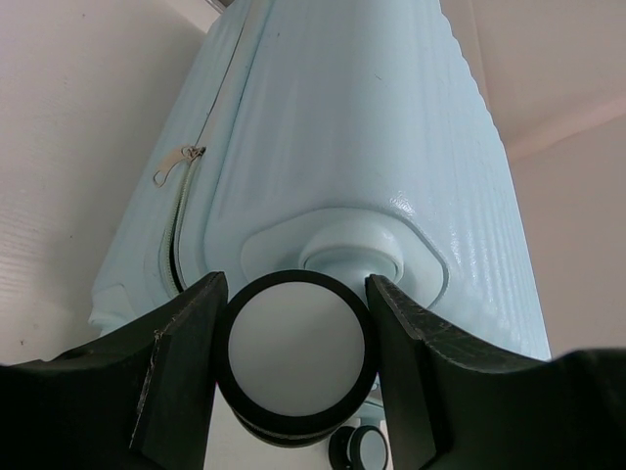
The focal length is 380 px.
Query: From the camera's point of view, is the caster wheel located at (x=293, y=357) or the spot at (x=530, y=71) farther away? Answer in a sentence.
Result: Of the spot at (x=530, y=71) and the caster wheel located at (x=293, y=357), the one farther from the camera is the spot at (x=530, y=71).
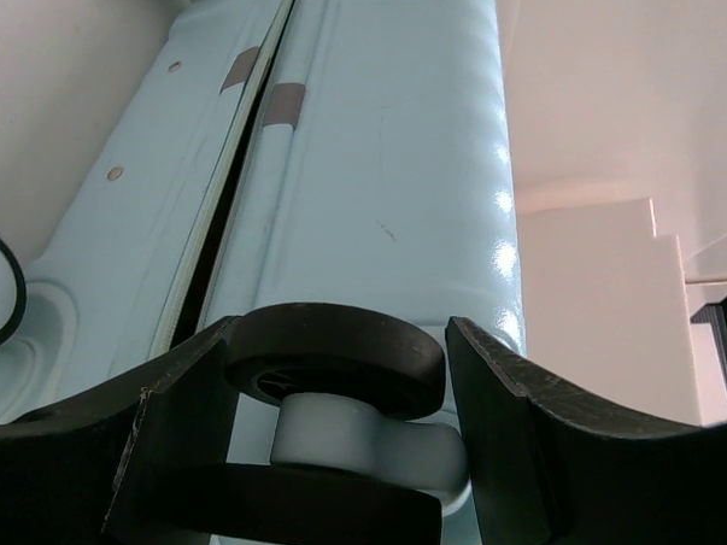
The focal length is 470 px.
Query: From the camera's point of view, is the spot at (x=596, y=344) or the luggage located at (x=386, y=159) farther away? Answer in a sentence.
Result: Of the luggage located at (x=386, y=159) and the spot at (x=596, y=344), the one farther from the camera is the spot at (x=596, y=344).
